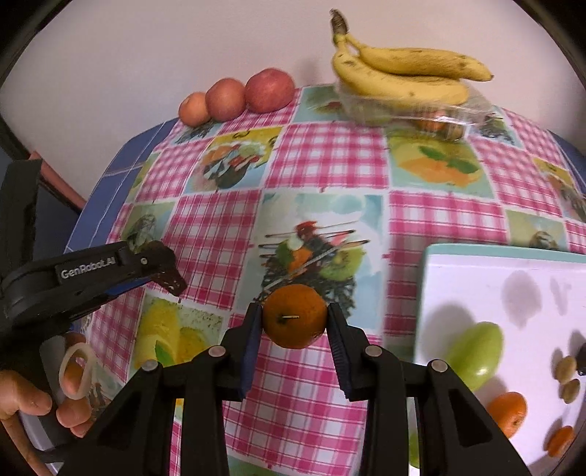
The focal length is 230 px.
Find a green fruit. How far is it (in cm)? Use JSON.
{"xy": [347, 261], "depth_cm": 17.4}
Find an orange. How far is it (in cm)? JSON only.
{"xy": [293, 313], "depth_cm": 10.5}
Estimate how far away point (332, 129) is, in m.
0.25
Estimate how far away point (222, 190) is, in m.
0.24
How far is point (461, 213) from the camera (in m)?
0.15
